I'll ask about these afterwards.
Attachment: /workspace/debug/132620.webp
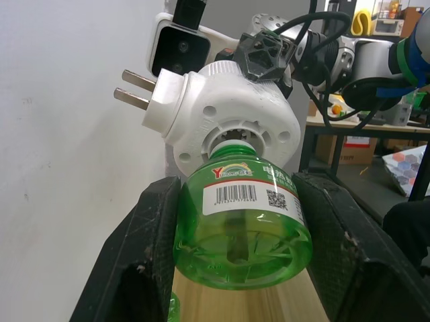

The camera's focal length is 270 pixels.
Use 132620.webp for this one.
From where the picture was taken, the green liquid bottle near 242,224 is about 7 cm away.
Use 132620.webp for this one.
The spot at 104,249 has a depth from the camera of 6 cm.
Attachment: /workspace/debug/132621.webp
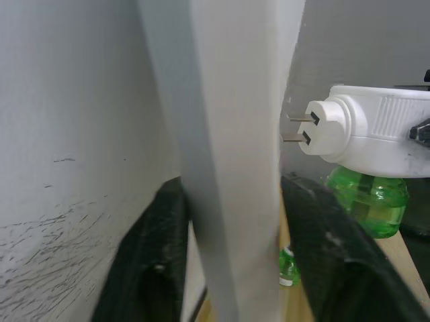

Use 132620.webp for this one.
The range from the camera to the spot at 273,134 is 12 cm.
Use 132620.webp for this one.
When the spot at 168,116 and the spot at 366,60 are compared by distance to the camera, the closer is the spot at 168,116.
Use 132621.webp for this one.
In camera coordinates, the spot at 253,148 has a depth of 7 cm.
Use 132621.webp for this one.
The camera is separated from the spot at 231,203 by 7 cm.
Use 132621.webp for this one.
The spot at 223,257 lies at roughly 8 cm from the camera.
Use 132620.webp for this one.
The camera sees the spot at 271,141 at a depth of 13 cm.
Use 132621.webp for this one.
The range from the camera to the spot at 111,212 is 11 cm.
